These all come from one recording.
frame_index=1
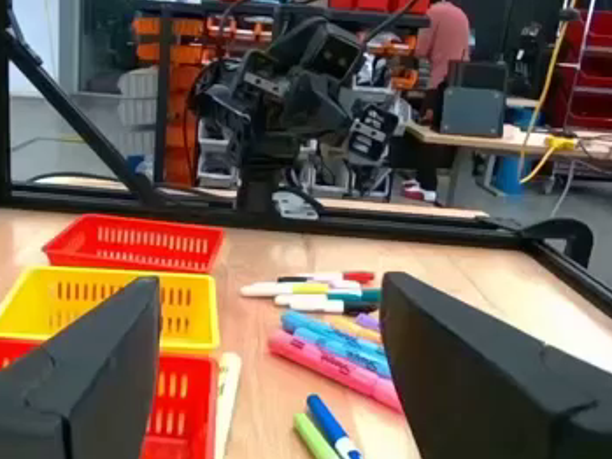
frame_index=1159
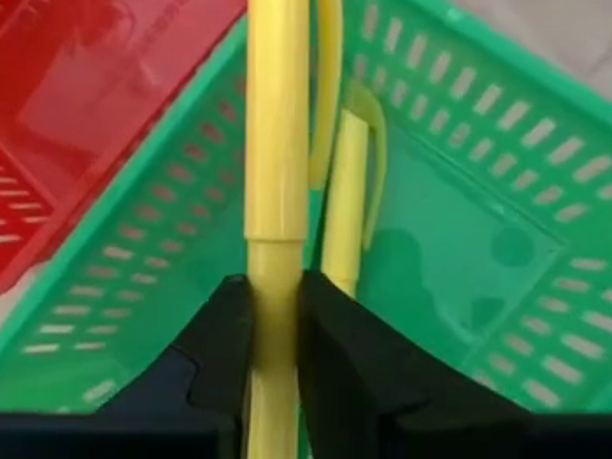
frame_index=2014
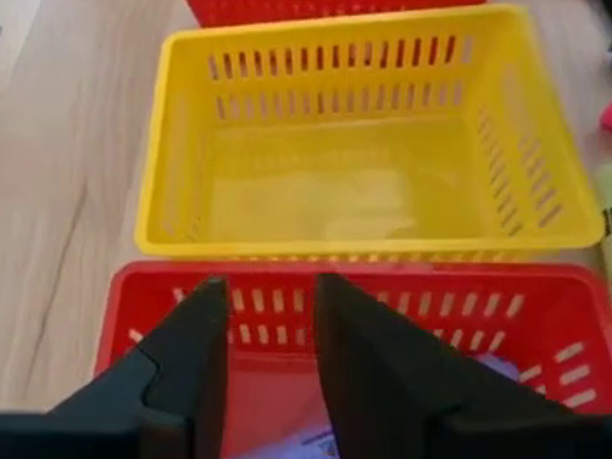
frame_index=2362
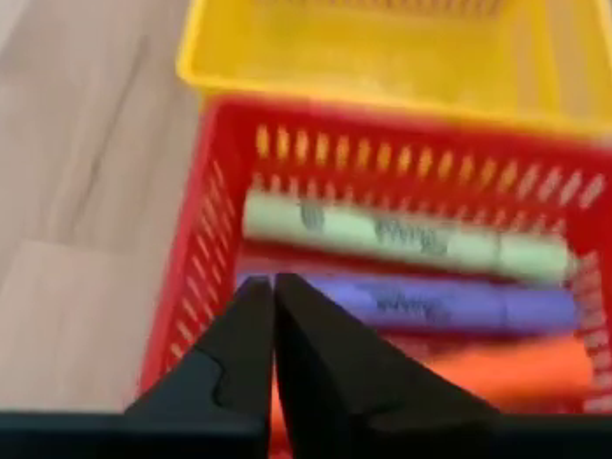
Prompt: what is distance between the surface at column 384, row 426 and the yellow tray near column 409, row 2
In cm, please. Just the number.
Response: 26

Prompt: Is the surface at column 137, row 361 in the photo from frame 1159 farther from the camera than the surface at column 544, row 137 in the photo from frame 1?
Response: No

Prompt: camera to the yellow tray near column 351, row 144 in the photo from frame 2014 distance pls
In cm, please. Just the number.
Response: 28

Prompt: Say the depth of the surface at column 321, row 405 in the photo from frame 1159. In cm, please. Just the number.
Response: 9

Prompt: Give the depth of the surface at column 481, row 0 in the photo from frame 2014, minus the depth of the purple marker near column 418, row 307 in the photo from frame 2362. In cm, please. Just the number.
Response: 5

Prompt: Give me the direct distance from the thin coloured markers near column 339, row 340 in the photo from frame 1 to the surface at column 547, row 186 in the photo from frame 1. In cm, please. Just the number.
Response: 452

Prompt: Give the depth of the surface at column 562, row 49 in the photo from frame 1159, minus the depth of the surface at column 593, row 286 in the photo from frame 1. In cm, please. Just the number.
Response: -51

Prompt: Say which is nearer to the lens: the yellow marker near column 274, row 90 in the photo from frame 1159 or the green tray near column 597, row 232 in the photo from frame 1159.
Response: yellow marker

